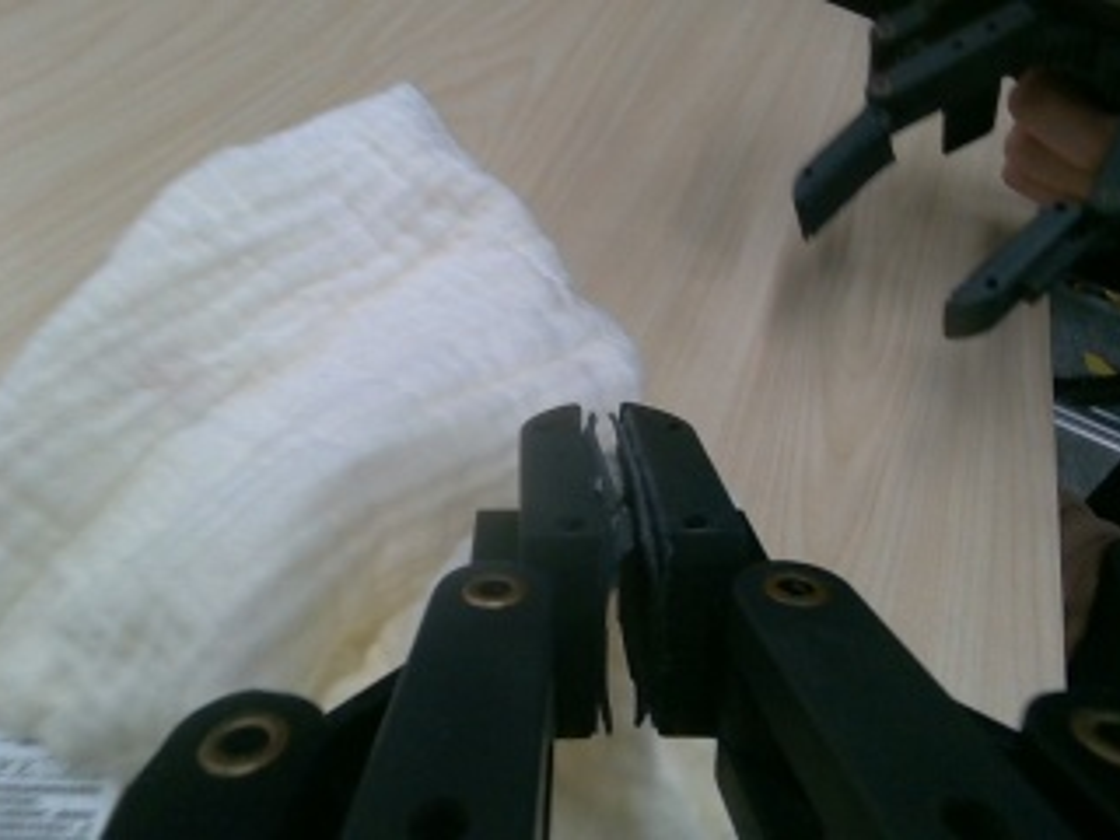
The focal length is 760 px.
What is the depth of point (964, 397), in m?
0.260
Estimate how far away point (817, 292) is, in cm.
27.7
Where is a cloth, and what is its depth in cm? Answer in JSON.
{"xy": [176, 533], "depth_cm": 15.5}
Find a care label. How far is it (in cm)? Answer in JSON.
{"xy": [29, 799], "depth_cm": 14.0}
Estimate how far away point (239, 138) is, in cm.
26.2
